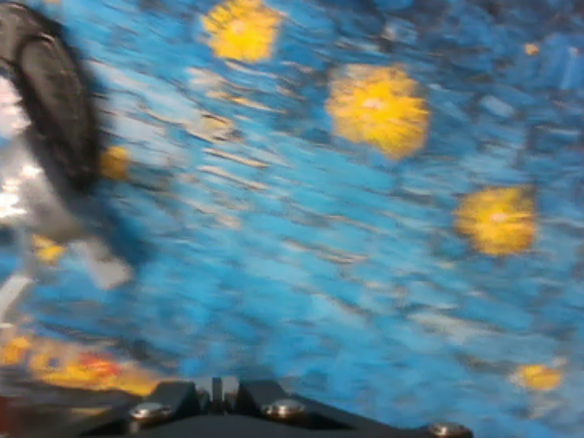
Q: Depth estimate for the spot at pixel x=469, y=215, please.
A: The camera is 493 millimetres from the spot at pixel x=469, y=215.
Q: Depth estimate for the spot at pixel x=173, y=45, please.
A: The camera is 470 millimetres from the spot at pixel x=173, y=45.
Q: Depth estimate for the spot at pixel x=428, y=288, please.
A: The camera is 496 millimetres from the spot at pixel x=428, y=288.
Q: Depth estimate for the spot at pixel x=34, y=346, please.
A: The camera is 484 millimetres from the spot at pixel x=34, y=346.
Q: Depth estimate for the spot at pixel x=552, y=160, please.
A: The camera is 493 millimetres from the spot at pixel x=552, y=160.
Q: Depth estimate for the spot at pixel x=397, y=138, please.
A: The camera is 485 millimetres from the spot at pixel x=397, y=138.
